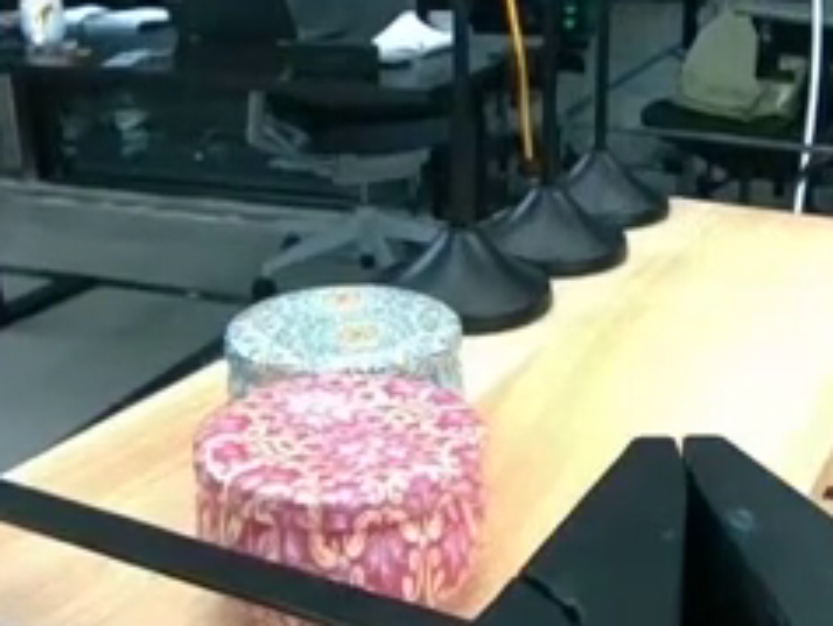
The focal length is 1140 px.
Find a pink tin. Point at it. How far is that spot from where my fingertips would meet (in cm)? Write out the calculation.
Where the fingertips would meet: at (672, 486), depth ~ 11.0 cm
Pink tin: at (334, 463), depth ~ 23.1 cm
Ahead = object depth - fingertip depth = 23.1 - 11.0 = 12.1 cm
Right of the fingertips ~ -5.8 cm
Down from the fingertips ~ 1.7 cm
Distance = sqrt(ahead**2 + right**2 + down**2) = sqrt(12.1**2 + (-5.8)**2 + 1.7**2) = 13.5 cm
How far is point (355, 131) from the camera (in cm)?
234.0
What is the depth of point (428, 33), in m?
2.366
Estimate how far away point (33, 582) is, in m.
0.252
